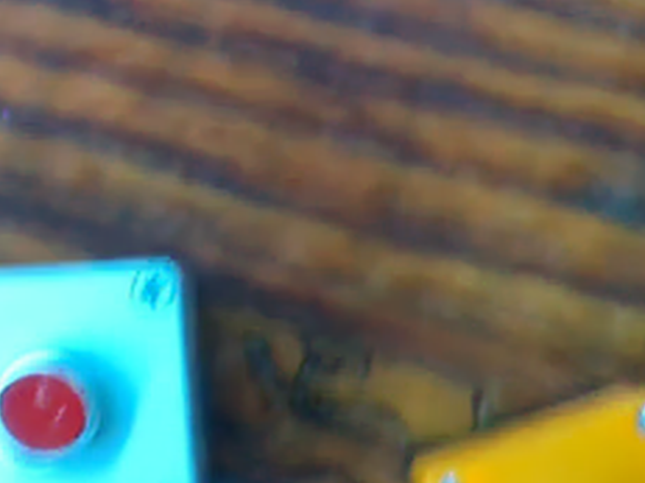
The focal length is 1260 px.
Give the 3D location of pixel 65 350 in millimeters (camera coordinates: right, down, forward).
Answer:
(-68, 29, 329)

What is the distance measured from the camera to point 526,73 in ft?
1.389

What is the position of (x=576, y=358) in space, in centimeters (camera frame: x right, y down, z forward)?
(8.3, 3.8, 41.9)

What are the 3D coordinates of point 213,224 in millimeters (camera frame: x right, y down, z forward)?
(-36, -6, 417)

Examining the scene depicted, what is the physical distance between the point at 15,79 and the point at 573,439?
0.700 feet

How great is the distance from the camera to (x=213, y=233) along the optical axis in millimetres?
417

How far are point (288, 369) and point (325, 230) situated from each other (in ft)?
0.157

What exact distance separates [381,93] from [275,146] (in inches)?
1.56

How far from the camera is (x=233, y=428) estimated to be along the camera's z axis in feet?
1.359

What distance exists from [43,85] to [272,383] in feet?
0.413

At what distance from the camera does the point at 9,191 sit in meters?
0.415

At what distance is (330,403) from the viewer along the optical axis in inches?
16.37

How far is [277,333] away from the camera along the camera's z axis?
0.416 metres

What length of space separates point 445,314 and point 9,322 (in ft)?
0.499

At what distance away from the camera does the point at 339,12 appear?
0.422m

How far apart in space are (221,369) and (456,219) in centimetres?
9.2

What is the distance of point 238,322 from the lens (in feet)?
1.364

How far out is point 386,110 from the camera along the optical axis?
42.1 centimetres
